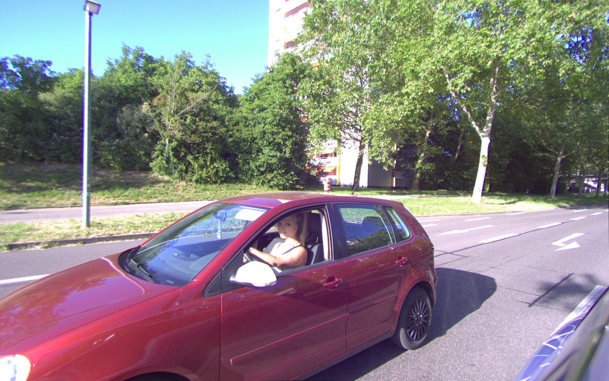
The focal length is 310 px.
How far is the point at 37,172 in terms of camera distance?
16.4 m

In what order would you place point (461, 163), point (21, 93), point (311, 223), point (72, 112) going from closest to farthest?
point (311, 223), point (21, 93), point (72, 112), point (461, 163)

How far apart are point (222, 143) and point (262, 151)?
2817 millimetres

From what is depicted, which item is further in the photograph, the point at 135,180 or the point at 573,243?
the point at 135,180

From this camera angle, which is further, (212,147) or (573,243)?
(212,147)

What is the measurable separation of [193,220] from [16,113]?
20572 millimetres

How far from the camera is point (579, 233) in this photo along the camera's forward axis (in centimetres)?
1097

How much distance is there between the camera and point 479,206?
20.0 metres

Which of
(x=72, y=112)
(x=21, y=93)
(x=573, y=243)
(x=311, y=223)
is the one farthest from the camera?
(x=72, y=112)

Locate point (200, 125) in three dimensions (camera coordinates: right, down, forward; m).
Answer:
(-6.40, -3.77, 20.25)

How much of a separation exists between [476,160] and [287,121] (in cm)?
3457

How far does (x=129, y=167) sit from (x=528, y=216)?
74.6ft

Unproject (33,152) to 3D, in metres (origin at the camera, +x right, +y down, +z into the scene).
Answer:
(-14.46, -1.77, 17.08)

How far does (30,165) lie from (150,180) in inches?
238

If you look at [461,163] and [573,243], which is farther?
[461,163]

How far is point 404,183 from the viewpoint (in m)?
51.4

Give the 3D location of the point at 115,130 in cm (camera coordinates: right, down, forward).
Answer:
(-1210, -358, 2060)

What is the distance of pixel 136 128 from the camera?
763 inches

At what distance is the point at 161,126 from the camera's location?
1931cm

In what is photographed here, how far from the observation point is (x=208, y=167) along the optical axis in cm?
2018

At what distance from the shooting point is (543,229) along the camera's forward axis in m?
11.8

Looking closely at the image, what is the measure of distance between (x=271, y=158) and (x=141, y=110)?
8953 mm

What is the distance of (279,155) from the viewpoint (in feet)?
72.2
